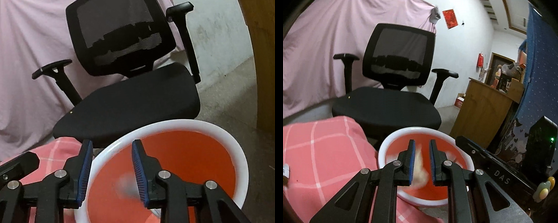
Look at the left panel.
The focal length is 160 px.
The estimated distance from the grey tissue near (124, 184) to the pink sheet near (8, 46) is 1.100 m.
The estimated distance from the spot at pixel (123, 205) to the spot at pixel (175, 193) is 0.255 m.
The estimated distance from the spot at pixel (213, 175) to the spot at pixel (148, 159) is 0.218 m.
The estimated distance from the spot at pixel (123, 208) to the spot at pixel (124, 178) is 0.064 m.
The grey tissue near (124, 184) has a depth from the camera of 0.305 m.
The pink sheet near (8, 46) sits 0.733 m from the camera.
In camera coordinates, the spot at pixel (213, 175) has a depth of 0.250 m.
